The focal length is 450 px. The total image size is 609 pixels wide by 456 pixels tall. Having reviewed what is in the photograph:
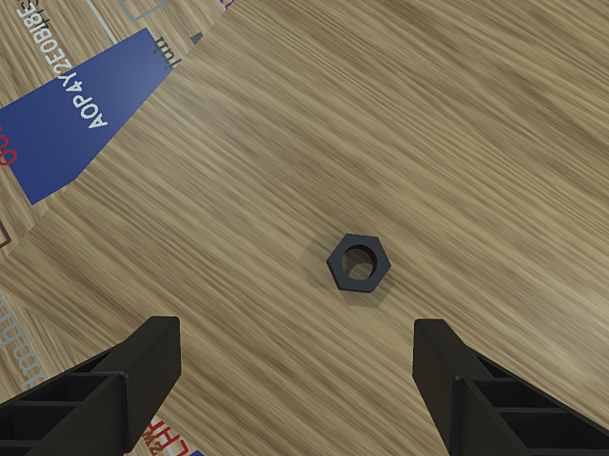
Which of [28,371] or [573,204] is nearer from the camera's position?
[28,371]

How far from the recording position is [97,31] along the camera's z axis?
0.30 metres

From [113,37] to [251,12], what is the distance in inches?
3.74

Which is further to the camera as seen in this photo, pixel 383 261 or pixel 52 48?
pixel 52 48

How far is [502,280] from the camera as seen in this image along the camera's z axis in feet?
0.90

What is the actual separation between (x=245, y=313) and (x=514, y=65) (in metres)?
0.24

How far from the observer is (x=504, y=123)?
0.970 ft

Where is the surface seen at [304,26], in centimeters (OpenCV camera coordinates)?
(0.0, -13.9, 30.7)

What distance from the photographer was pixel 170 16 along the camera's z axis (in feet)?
1.01

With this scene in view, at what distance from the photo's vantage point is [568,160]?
29.1cm

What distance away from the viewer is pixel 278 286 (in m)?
0.27

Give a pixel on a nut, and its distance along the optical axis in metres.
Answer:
[376, 258], 0.262 metres

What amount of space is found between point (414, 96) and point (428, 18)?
6.0 centimetres

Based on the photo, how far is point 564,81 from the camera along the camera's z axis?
0.30m

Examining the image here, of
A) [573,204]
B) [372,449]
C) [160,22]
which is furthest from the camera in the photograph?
[160,22]

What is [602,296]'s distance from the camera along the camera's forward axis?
0.900ft

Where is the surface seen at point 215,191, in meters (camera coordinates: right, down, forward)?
(-0.056, -0.023, 0.284)

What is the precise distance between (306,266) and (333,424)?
0.09 metres
